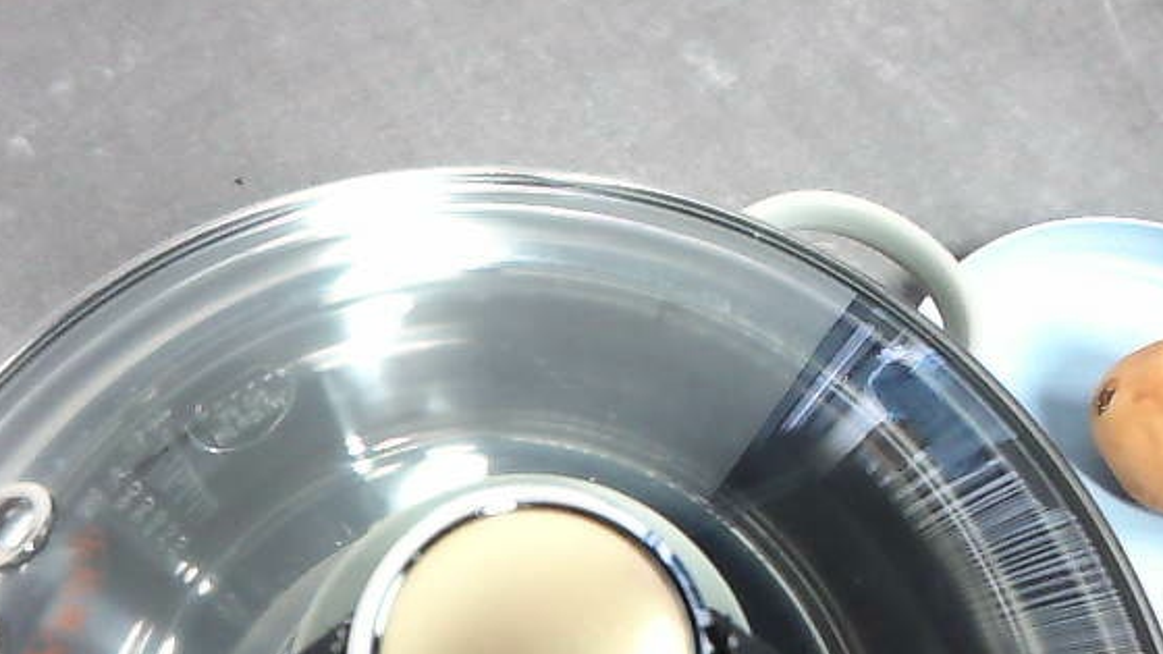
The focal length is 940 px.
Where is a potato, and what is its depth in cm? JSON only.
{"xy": [1137, 401], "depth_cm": 32.8}
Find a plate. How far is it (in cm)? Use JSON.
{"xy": [1068, 293], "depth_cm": 38.2}
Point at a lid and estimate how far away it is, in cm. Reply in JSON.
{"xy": [173, 495], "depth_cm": 20.3}
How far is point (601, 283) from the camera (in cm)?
21.7
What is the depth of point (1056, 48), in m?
0.437
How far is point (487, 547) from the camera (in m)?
0.113
